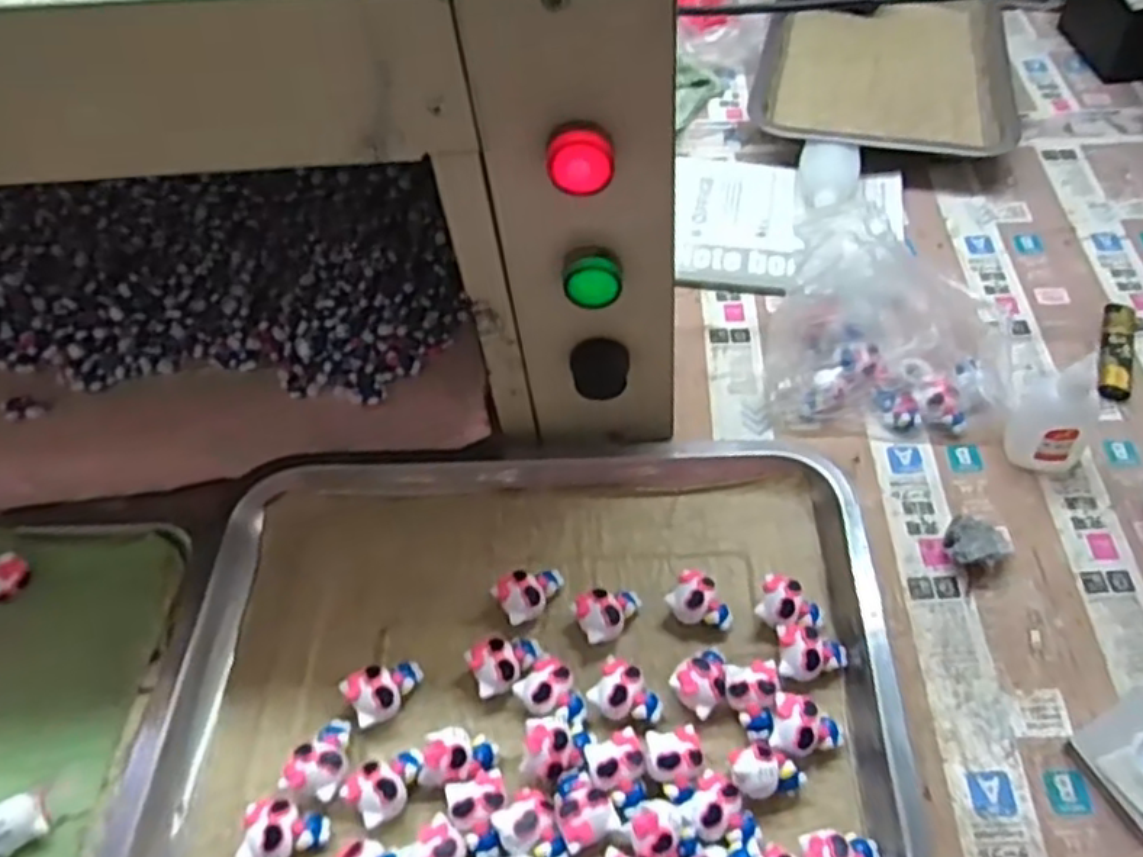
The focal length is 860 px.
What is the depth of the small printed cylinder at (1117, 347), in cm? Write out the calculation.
Edges: (1120, 303), (1112, 403)
True span: about 6.7 cm
Apparent span = sqrt((1120 - 1112)^2 + (403 - 303)^2) = 100 px
Depth = focal length * true span / apparent span = 860 * 6.7 / 100 = 57.6 cm
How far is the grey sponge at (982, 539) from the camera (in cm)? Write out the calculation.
Edges: (942, 544), (1012, 544)
True span: about 3.9 cm
Apparent span = 1012 - 942 = 70 px
Depth = focal length * true span / apparent span = 860 * 3.9 / 70 = 47.9 cm
